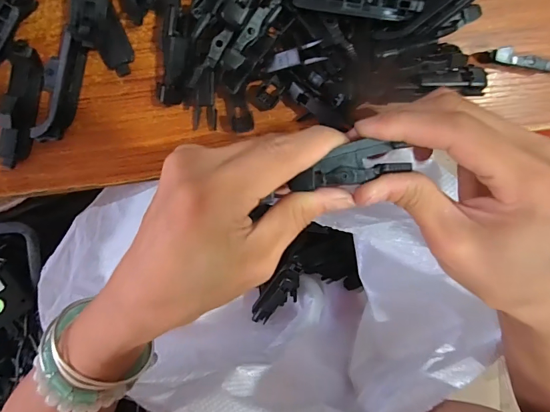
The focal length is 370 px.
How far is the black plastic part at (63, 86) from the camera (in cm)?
22.5
